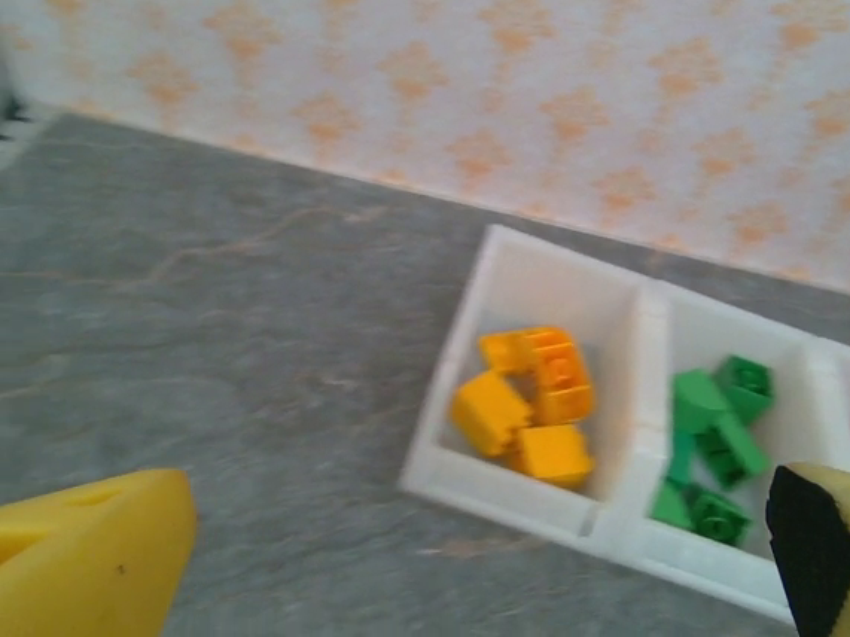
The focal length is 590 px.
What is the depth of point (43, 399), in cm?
33.6
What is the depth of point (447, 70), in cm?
48.7
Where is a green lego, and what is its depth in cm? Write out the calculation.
Position in the image: (746, 383)
Endpoints: (728, 357), (765, 409)
Apparent span = sqrt((765 - 728)**2 + (409 - 357)**2) = 64 px
Real span ~ 4.2 cm
Distance = focal length * real span / apparent span = 590 * 4.2 / 64 = 38.7 cm
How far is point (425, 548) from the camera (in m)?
0.33
